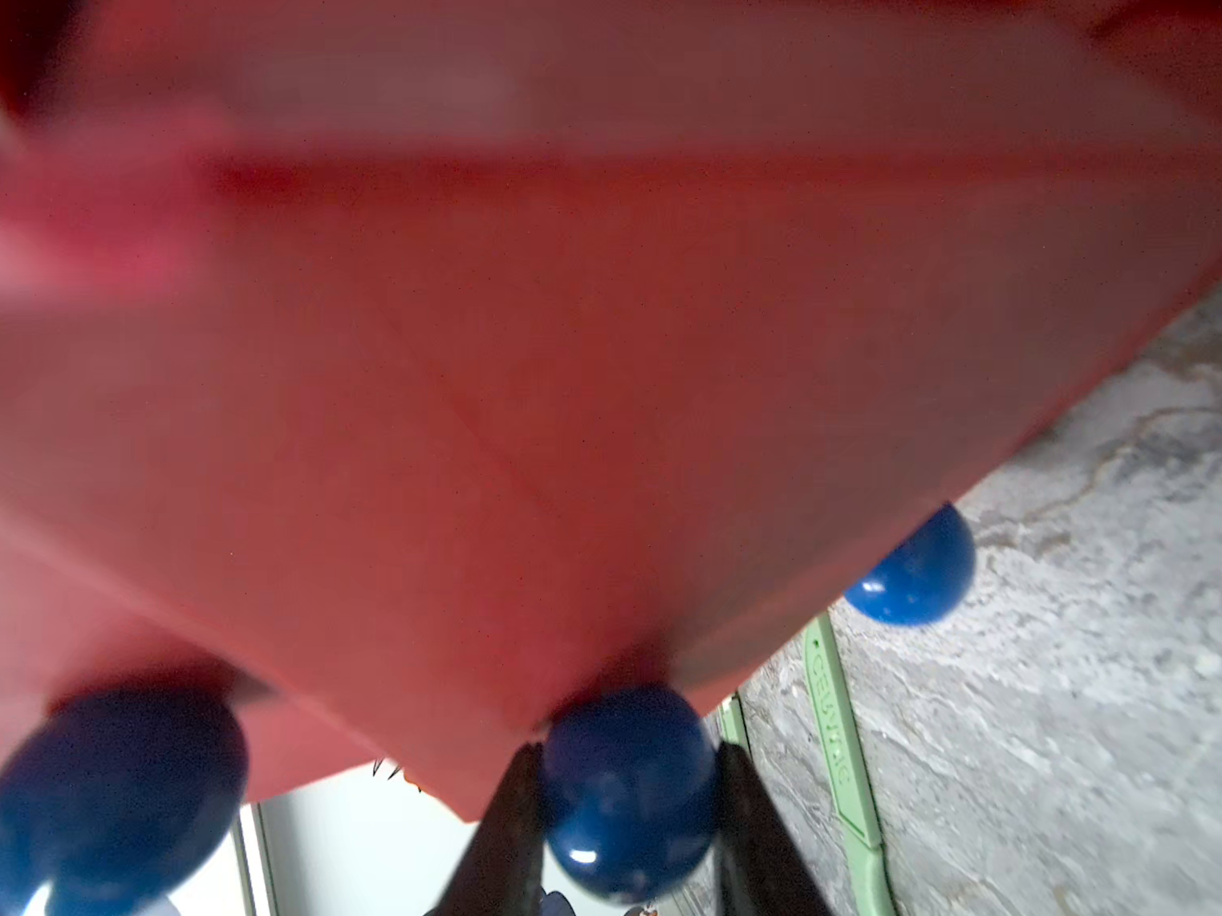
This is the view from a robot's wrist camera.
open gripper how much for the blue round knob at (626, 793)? about 2.6 cm
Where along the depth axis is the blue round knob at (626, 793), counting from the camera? about 7.7 cm
